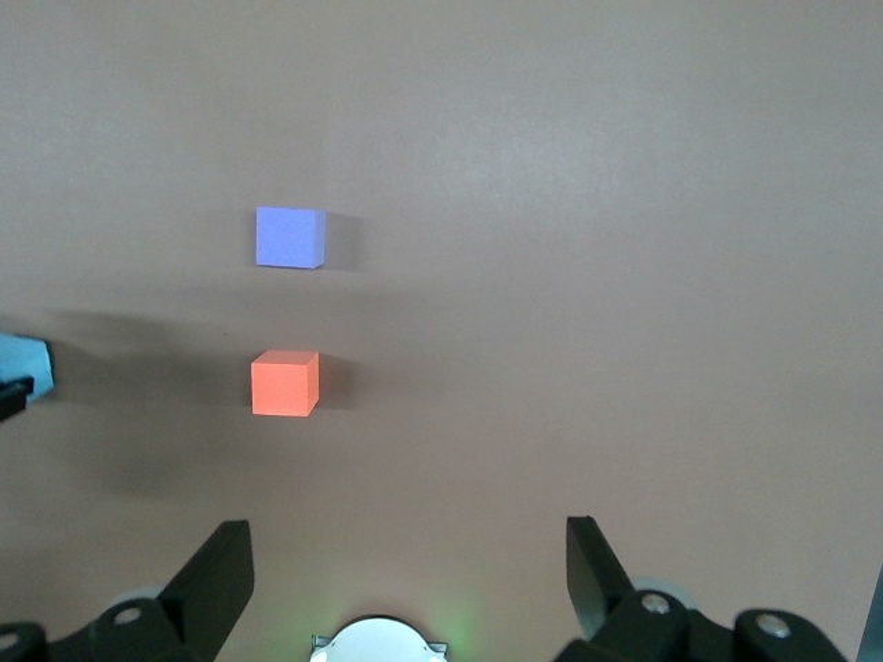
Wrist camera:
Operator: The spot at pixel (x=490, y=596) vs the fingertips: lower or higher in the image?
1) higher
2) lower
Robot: 2
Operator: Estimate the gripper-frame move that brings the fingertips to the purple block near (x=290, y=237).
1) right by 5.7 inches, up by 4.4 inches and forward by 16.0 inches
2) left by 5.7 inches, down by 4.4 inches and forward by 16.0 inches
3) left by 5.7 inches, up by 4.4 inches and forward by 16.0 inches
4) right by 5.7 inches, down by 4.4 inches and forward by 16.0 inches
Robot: 3
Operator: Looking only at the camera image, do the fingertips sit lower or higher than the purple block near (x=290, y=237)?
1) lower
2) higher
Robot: 1
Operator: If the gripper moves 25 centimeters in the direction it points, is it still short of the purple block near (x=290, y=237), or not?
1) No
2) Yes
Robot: 2
